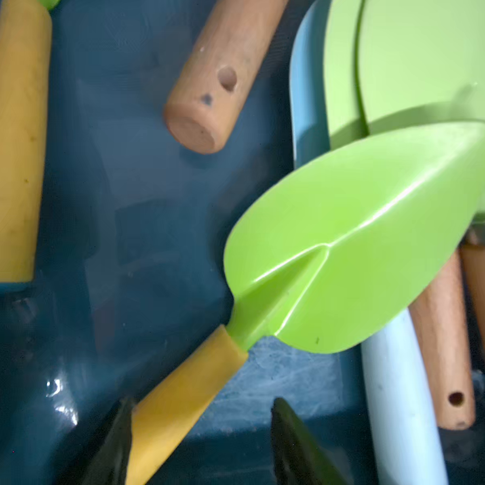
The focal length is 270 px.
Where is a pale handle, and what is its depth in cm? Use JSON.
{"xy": [208, 95], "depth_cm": 8.1}
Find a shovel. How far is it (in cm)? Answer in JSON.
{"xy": [337, 246], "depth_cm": 10.0}
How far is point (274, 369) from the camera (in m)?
0.134
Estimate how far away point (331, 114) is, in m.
0.094
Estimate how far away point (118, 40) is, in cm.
11.2
